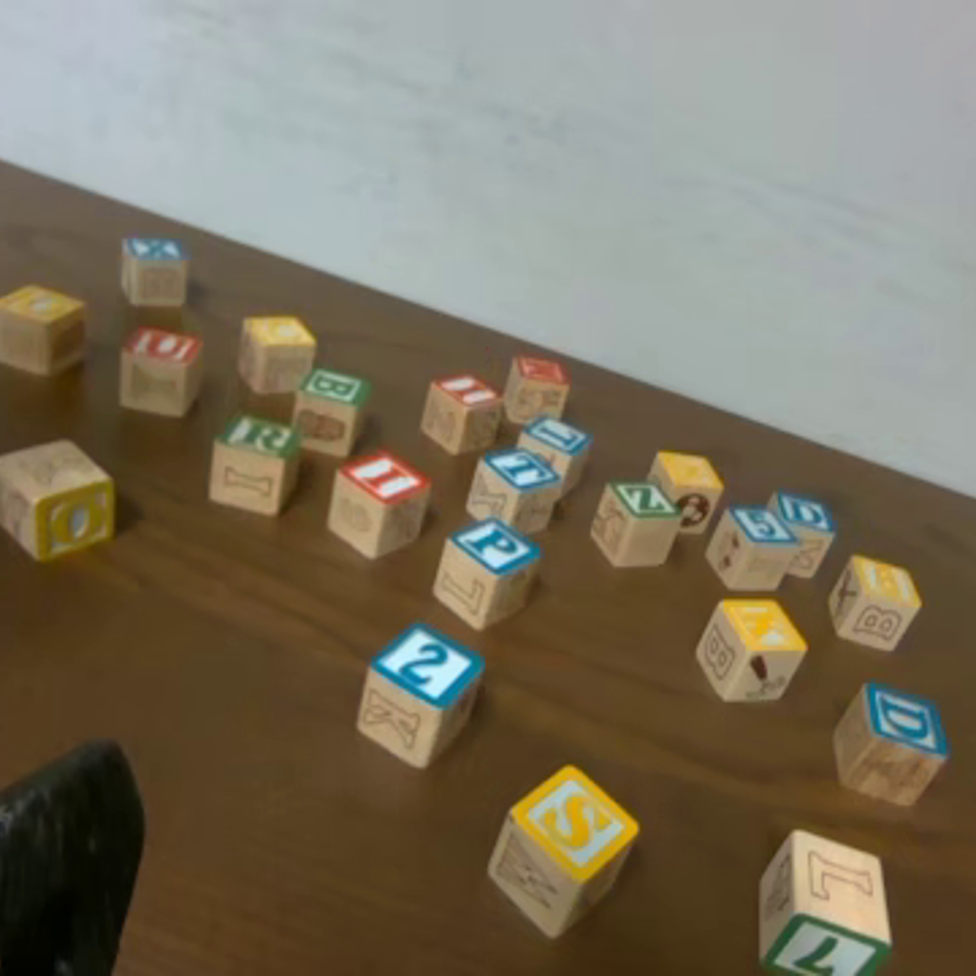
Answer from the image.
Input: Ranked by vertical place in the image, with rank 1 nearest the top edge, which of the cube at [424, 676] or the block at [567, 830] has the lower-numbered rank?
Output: The cube
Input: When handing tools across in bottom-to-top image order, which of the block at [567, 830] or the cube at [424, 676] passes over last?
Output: The cube
